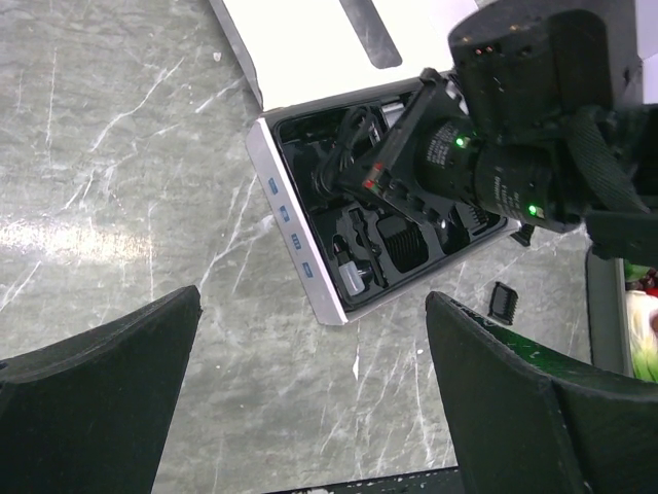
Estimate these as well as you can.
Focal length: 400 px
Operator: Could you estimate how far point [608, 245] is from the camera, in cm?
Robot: 19.0
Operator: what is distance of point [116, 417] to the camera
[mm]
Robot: 92
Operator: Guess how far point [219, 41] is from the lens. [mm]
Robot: 423
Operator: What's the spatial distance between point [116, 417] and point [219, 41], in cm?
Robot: 42.5
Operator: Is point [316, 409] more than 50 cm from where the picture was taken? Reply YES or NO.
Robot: NO
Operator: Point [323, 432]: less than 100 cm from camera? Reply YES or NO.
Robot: YES
